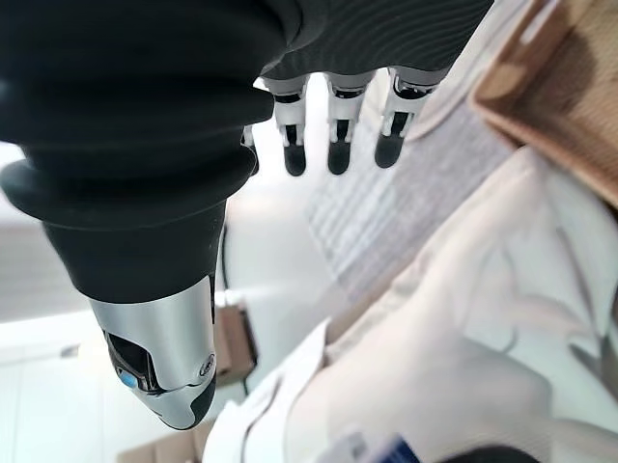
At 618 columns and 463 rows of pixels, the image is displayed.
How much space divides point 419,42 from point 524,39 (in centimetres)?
46.7

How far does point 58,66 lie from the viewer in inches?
1.70

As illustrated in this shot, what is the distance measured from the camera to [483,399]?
1.089 ft

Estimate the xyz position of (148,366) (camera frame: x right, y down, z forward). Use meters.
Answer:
(-0.031, 0.026, 0.065)

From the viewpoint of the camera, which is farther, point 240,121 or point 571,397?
point 571,397

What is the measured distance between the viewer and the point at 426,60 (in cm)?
10.4

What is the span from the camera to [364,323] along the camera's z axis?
66.8 cm

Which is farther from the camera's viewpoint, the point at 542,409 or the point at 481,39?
the point at 481,39

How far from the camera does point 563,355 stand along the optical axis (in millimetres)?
313

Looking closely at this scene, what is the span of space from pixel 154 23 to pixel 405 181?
896 millimetres

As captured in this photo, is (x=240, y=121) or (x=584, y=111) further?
(x=584, y=111)

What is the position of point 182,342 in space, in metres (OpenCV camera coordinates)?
(-0.025, 0.022, 0.066)

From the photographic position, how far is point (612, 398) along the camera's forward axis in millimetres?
299

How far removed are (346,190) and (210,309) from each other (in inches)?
41.99

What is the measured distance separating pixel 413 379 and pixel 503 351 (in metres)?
0.108

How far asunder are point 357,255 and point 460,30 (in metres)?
0.992

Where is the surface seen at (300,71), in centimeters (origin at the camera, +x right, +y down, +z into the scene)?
(0.2, -5.9, 10.5)

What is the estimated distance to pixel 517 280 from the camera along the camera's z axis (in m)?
0.352

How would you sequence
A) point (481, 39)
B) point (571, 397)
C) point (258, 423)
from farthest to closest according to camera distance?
point (258, 423) > point (481, 39) > point (571, 397)

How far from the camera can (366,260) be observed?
3.350ft

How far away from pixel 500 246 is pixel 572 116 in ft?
0.780

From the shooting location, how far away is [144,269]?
5.6 centimetres

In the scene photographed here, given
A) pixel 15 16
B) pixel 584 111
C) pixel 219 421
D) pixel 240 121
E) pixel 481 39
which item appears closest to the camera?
pixel 15 16
